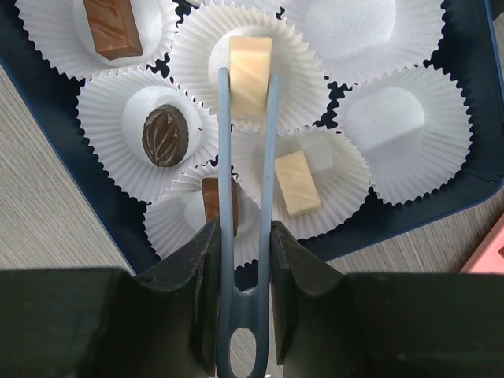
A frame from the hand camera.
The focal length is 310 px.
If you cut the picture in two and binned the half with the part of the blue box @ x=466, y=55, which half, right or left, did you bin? Right
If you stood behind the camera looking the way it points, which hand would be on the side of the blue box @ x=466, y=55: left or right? Right
